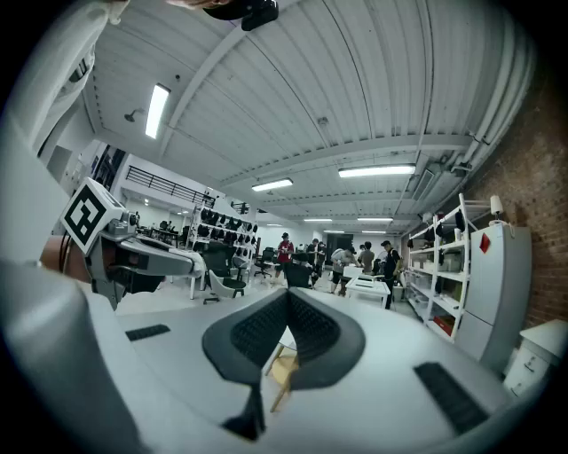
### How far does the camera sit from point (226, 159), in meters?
around 2.654 meters

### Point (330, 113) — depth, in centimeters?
around 139.9 centimeters

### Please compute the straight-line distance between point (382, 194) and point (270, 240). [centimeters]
around 437.3 centimeters

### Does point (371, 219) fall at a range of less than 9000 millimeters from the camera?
yes

